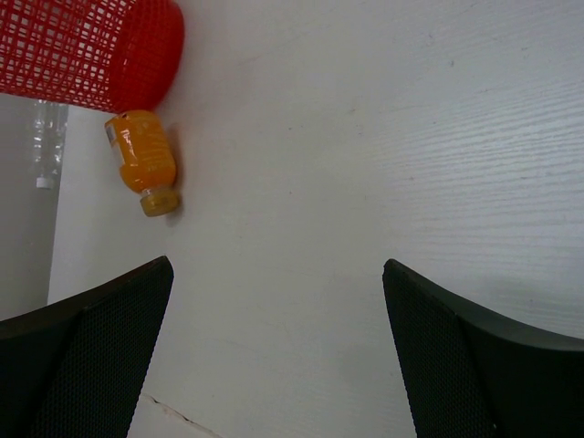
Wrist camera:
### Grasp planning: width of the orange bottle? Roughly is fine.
~0.06m

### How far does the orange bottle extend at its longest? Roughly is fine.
~0.12m

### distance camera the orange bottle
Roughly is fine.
~0.40m

